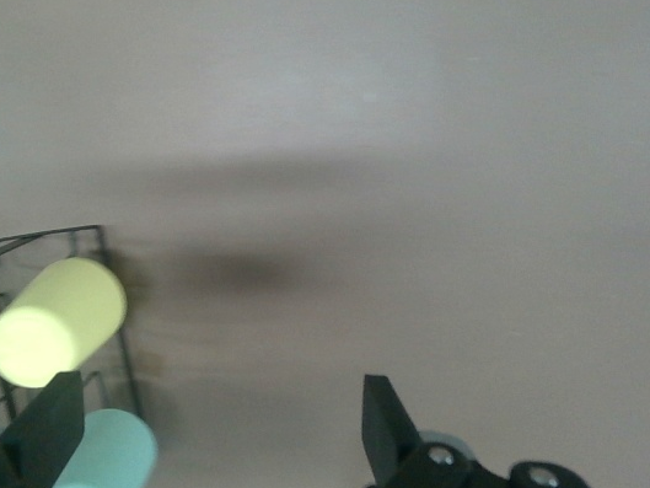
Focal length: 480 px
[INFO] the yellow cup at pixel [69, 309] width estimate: 6.5 centimeters.
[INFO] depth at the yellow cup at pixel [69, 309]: 33.3 centimeters.
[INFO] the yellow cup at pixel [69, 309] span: 10.7 centimeters.
